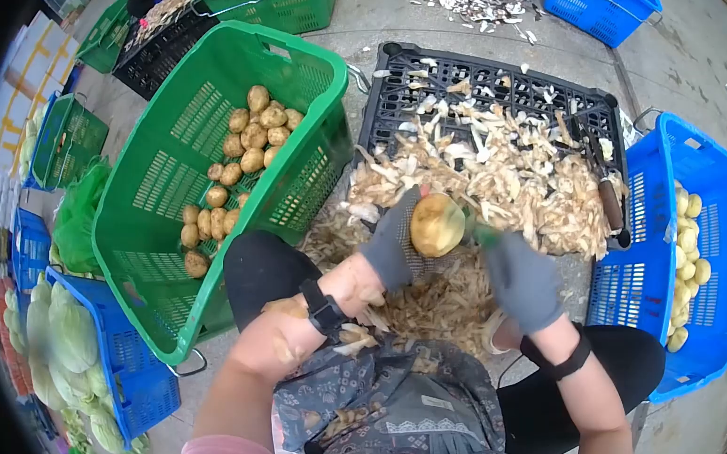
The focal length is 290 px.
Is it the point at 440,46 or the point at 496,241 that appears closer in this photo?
the point at 496,241

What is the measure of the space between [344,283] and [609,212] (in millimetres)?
487

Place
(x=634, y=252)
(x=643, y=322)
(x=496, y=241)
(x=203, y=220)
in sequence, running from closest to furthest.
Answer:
(x=496, y=241) → (x=643, y=322) → (x=634, y=252) → (x=203, y=220)

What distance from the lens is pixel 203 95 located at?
0.656 meters

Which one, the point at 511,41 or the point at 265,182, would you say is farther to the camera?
the point at 511,41

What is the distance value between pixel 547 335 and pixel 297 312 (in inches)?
10.93

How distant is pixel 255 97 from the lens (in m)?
0.734

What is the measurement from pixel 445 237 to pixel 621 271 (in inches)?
23.45

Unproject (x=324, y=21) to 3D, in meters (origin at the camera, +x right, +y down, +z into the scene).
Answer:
(-0.181, -0.747, 0.861)

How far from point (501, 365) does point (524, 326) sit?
0.506 meters

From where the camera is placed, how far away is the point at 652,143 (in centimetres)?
37.7

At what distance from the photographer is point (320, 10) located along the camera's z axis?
32.04 inches

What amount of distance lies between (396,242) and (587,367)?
0.887 feet

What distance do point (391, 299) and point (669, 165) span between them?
727 mm

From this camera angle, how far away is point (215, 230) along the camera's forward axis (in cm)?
76.1

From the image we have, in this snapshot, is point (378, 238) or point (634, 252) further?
point (634, 252)

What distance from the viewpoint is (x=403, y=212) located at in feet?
1.009

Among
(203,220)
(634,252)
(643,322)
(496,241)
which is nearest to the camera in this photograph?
(496,241)

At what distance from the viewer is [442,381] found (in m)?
0.464

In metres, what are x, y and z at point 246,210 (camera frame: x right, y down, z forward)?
(-0.178, -0.023, 0.409)

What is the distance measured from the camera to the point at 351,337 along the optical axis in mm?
298

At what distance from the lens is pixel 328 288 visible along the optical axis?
30.2 centimetres

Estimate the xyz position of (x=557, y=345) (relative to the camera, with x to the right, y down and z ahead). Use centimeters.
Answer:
(21.1, 13.8, 25.0)
